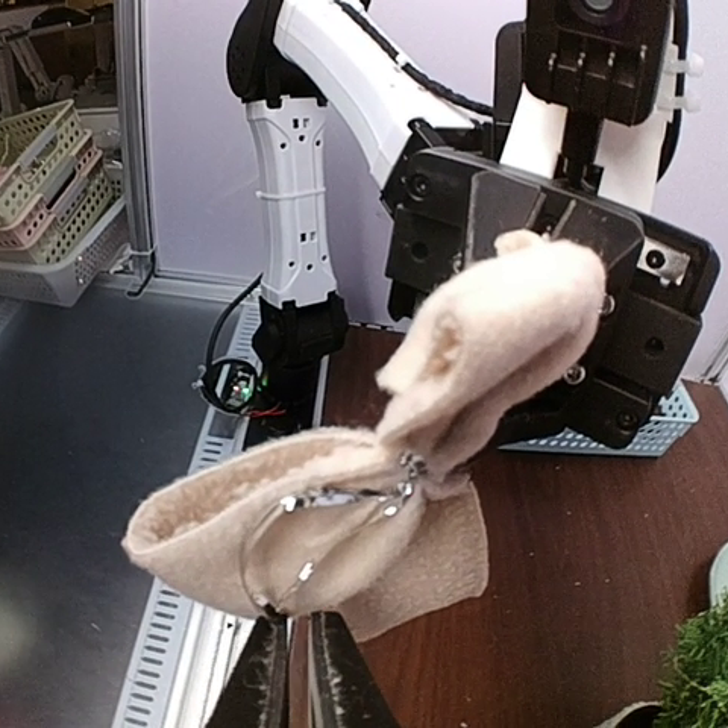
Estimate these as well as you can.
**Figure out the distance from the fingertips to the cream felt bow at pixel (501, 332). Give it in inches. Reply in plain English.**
The gap is 2.8 in.

